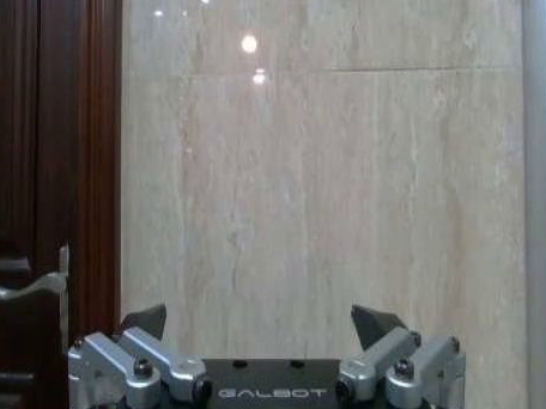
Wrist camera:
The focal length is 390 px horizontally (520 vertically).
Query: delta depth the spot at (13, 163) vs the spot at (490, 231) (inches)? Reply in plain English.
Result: Seen from the camera, the spot at (13, 163) lies further off than the spot at (490, 231) by about 4.0 inches.
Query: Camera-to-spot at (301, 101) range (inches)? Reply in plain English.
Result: In camera coordinates, the spot at (301, 101) has a depth of 20.0 inches.
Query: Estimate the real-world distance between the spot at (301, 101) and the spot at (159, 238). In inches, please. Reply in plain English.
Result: A string stretched from the spot at (301, 101) to the spot at (159, 238) would measure 9.2 inches.
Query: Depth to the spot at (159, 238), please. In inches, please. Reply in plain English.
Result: Relative to the camera, the spot at (159, 238) sits at a depth of 20.0 inches.
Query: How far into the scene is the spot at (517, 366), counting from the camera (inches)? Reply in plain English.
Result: The camera sees the spot at (517, 366) at a depth of 19.9 inches.
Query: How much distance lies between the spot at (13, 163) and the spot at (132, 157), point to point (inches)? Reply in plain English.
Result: A straight line from the spot at (13, 163) to the spot at (132, 157) would be 10.4 inches long.
